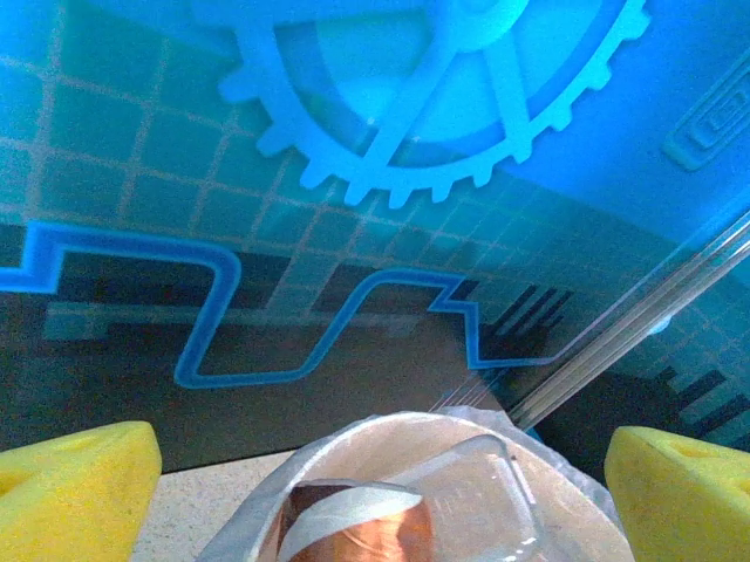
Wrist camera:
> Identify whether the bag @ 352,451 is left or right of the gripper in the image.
Left.
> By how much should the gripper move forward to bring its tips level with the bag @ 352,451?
~10.0 cm.
